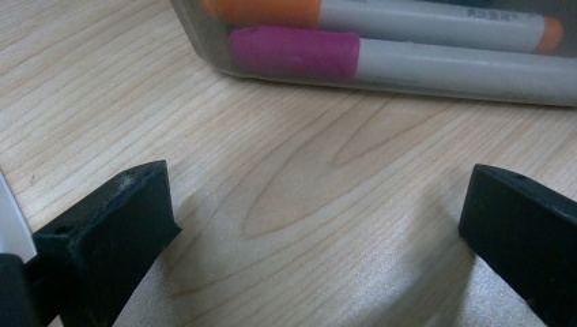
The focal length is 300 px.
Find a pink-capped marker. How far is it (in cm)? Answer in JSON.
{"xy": [272, 51], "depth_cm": 10.5}
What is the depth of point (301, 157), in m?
0.109
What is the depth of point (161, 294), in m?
0.090
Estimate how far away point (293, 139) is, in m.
0.112
